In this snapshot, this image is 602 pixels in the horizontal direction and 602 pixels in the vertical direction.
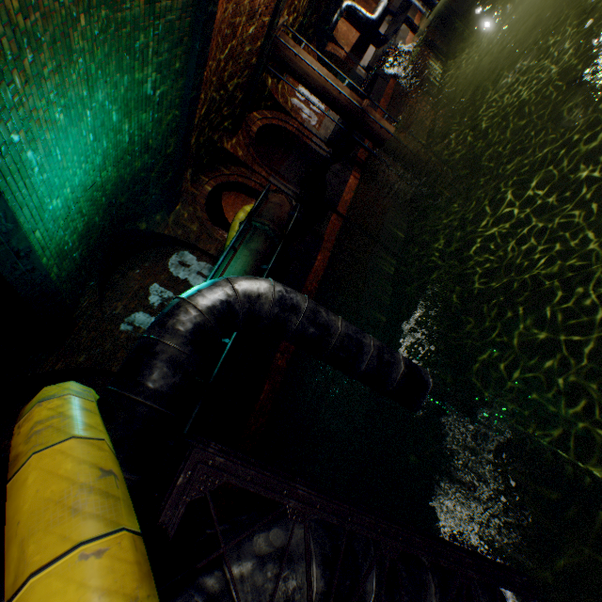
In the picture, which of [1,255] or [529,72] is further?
[529,72]

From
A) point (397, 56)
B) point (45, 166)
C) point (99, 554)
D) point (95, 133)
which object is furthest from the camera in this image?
point (397, 56)

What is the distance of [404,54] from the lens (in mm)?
21047

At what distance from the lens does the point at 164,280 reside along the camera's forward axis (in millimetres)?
10484

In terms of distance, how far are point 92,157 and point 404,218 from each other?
497 inches

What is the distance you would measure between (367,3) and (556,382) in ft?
112

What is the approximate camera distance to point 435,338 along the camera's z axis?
9914mm

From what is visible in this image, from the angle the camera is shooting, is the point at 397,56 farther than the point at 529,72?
Yes

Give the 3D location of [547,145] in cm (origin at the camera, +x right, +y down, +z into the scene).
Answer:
(862, -543, 1051)

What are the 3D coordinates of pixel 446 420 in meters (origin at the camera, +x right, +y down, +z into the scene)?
(1.97, 1.63, 4.08)

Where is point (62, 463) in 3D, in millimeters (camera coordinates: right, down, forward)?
(-1050, 714, 1325)

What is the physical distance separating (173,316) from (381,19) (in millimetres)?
35974

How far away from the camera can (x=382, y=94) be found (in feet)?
57.2

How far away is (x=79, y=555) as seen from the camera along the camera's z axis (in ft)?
3.48

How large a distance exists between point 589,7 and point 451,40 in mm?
17643

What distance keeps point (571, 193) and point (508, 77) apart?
11.2 m

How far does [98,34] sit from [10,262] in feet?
10.9

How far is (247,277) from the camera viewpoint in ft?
11.0

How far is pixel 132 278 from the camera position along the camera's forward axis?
32.9 feet

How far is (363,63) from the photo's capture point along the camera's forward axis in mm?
22578

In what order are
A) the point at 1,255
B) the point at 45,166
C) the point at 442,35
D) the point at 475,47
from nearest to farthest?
1. the point at 1,255
2. the point at 45,166
3. the point at 475,47
4. the point at 442,35

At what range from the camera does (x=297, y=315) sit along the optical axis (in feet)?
11.1

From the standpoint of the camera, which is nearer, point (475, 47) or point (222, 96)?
point (222, 96)
